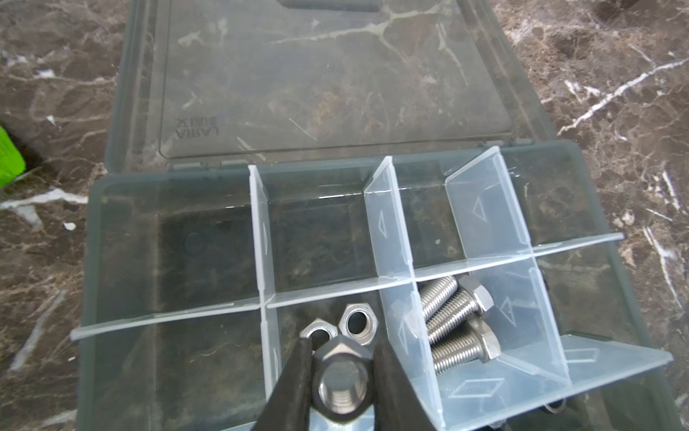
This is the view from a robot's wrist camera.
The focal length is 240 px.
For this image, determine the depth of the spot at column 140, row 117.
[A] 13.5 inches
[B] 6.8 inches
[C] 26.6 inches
[B] 6.8 inches
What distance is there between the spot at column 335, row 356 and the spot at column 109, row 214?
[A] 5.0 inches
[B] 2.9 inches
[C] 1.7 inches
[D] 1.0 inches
[A] 5.0 inches
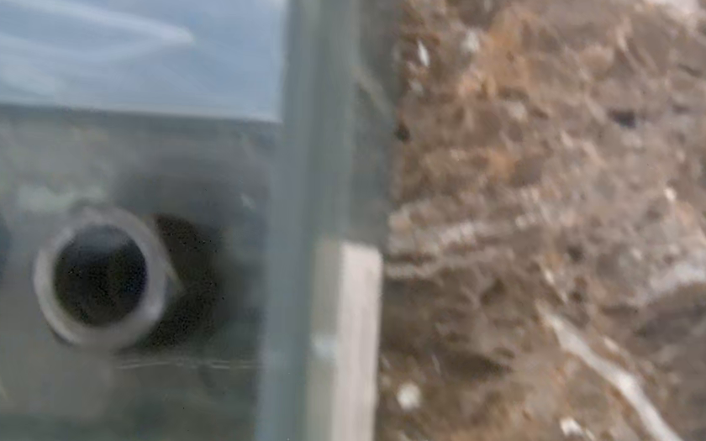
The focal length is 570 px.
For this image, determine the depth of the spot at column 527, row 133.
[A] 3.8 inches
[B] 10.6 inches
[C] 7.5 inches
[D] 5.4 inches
[A] 3.8 inches
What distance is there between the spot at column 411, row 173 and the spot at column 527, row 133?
0.8 inches.
